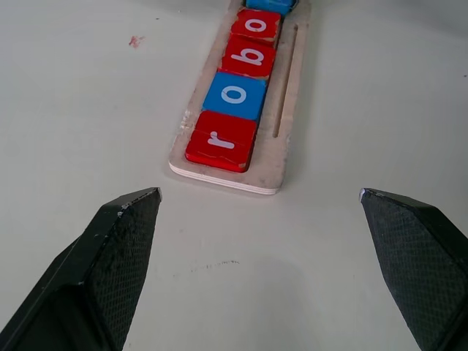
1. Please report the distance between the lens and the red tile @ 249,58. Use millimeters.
174 millimeters
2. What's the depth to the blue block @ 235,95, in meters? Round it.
0.16 meters
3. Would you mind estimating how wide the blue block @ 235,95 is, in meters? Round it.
0.03 meters
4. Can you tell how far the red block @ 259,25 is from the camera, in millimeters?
189 millimeters
